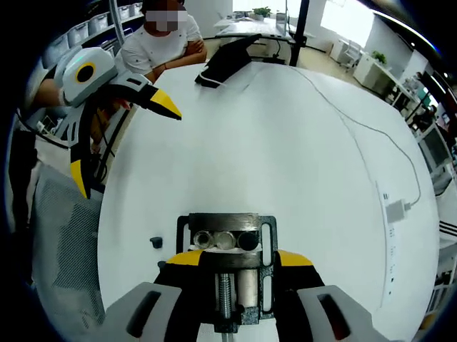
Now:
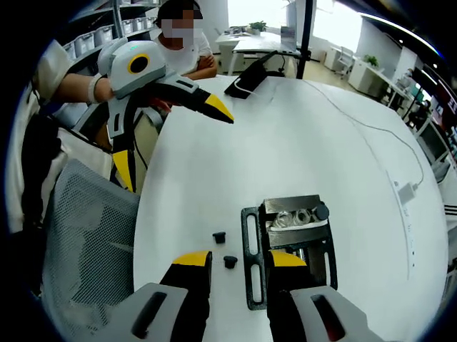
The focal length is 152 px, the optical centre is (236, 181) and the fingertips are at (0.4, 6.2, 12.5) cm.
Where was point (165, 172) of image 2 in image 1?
[128, 169]
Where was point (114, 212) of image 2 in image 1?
[82, 209]
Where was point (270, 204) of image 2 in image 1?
[195, 220]
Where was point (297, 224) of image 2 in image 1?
[219, 247]
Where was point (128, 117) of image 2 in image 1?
[82, 125]
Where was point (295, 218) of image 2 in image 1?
[216, 240]
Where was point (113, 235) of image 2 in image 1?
[82, 228]
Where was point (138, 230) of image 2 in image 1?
[99, 225]
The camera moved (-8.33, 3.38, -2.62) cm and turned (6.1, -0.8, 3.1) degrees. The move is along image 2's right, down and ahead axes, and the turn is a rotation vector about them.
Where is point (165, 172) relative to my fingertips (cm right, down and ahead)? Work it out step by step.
Match in image 1: (128, 169)
Lens distortion: too large to triangulate
Estimated depth ≈ 26.4 cm
Right of the camera ≈ -13.5 cm
Down from the camera ≈ -1.7 cm
From the fingertips = (right, down, depth) - fingertips = (-13.5, -1.7, 26.4) - (0.4, 6.2, 12.5) = (-13.9, -7.9, 13.9) cm
If I closed now, would that point be between the fingertips? no
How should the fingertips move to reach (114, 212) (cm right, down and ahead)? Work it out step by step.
Match in image 1: (82, 209)
Lens distortion: too large to triangulate
Estimated depth ≈ 19.7 cm
Right of the camera ≈ -21.3 cm
Down from the camera ≈ 5.5 cm
From the fingertips = (right, down, depth) - fingertips = (-21.3, 5.5, 19.7) - (0.4, 6.2, 12.5) = (-21.7, -0.7, 7.2) cm
If I closed now, would that point be between the fingertips? no
